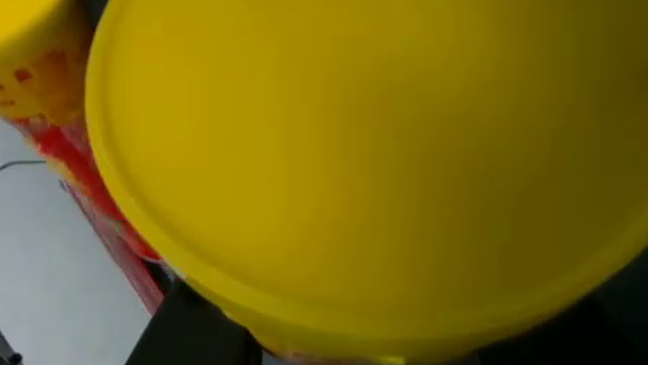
**Estimate the depth separation of pixel 5,183 relative to pixel 38,102.
[A] 439 mm
[B] 894 mm
[C] 1275 mm
[D] 626 mm**
[C]

**how far away is pixel 5,183 from pixel 38,102
[A] 1540 mm
[B] 2923 mm**
[A]

**Measure pixel 83,281 to pixel 73,9, straight line.
[A] 1283 mm
[B] 398 mm
[C] 714 mm
[D] 221 mm**
[A]

**Can you tell me which is farther away, pixel 58,15 or pixel 83,281?
[A] pixel 83,281
[B] pixel 58,15**
[A]

**Pixel 64,68 is how far from the camera?
[A] 83 mm
[B] 123 mm
[C] 184 mm**
[C]

**Need depth of pixel 73,9 from the camera.
[A] 118 mm
[B] 180 mm**
[B]

**Please tell me the depth of pixel 6,100 as seen from the camera.
[A] 295 mm
[B] 183 mm
[C] 114 mm**
[B]

